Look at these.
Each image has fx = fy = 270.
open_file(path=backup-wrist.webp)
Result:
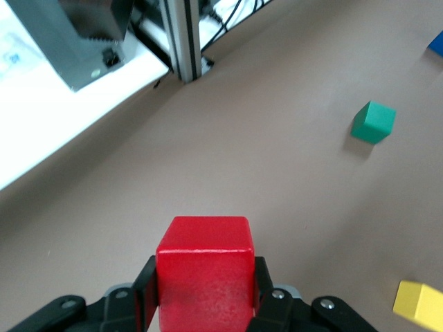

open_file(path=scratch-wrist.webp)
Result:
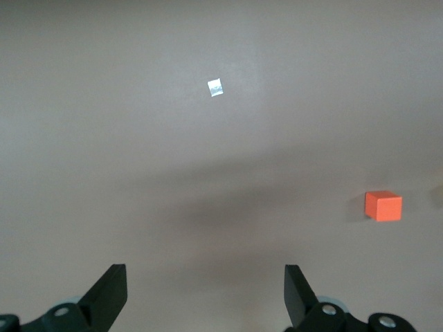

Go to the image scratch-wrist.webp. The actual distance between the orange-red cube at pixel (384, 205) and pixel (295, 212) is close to 17.6cm.
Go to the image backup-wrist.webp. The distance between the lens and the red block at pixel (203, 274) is 13.1cm.
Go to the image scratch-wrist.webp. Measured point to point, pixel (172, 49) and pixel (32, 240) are 51.1cm apart.
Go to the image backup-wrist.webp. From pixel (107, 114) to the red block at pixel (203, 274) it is 44.0cm.
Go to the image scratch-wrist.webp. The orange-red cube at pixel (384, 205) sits 53.7cm from the camera.
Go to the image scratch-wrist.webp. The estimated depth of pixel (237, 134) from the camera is 55.2cm.
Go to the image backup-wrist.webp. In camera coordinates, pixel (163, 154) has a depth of 47.3cm.
